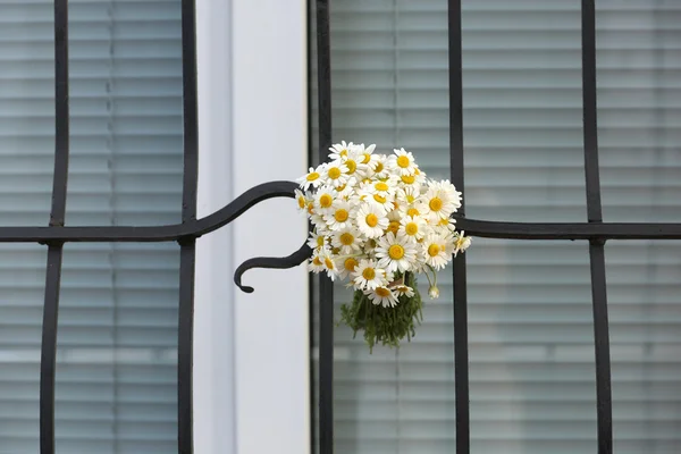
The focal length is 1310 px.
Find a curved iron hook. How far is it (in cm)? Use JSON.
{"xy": [271, 265], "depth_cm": 149.1}
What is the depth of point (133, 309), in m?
1.76
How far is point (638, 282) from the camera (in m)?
1.73
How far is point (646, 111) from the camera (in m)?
1.73
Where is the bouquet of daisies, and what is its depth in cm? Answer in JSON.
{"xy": [380, 235], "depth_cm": 138.5}
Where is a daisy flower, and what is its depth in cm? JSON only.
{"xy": [395, 252], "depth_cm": 139.1}
